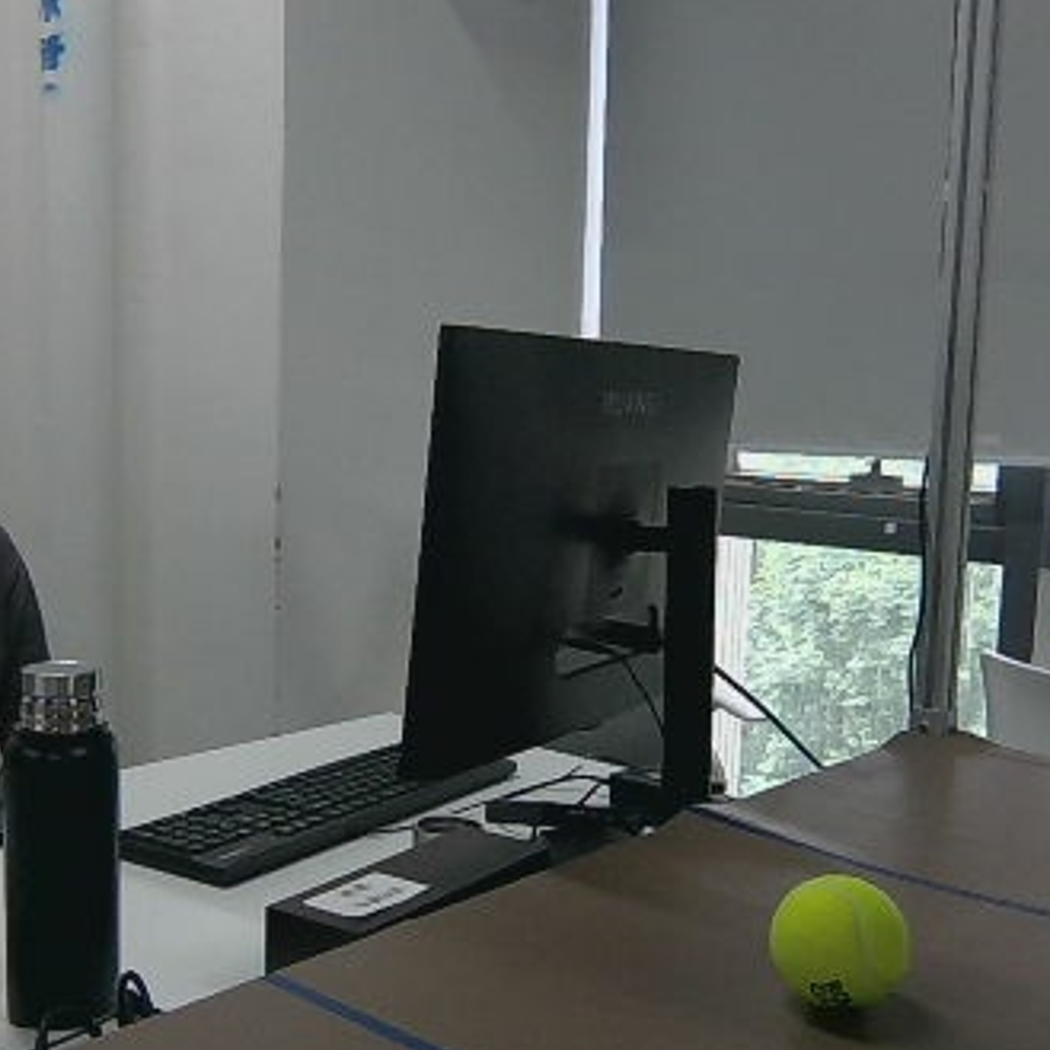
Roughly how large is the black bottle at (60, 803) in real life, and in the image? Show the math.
Real span ≈ 22.8 cm
Endpoints: (60, 662), (60, 1026)
Apparent span = 1026 - 662 = 364 px
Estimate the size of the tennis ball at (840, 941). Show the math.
Real span ≈ 6.8 cm
Endpoints: (770, 941), (907, 941)
Apparent span = 907 - 770 = 137 px
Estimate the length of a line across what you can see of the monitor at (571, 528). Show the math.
Real span ≈ 31.0 cm
Endpoints: (556, 736), (585, 341)
Apparent span = sqrt((585 - 556)^2 + (736 - 341)^2) = 396 px
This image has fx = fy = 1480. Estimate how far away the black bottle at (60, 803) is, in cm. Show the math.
Distance from the camera = focal length * real span / apparent span = 1480 * 22.8 / 364 = 92.7 cm
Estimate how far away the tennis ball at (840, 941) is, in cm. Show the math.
Distance from the camera = focal length * real span / apparent span = 1480 * 6.8 / 137 = 73.5 cm
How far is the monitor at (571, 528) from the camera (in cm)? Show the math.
Distance from the camera = focal length * real span / apparent span = 1480 * 31.0 / 396 = 115.9 cm
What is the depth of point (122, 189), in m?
2.630
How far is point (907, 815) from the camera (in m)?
1.090
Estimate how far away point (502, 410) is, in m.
1.046
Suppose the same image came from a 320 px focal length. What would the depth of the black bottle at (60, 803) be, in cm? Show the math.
Distance from the camera = focal length * real span / apparent span = 320 * 22.8 / 364 = 20.0 cm
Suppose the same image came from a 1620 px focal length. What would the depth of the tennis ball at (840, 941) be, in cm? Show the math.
Distance from the camera = focal length * real span / apparent span = 1620 * 6.8 / 137 = 80.4 cm
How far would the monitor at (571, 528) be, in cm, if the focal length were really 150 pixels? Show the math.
Distance from the camera = focal length * real span / apparent span = 150 * 31.0 / 396 = 11.7 cm
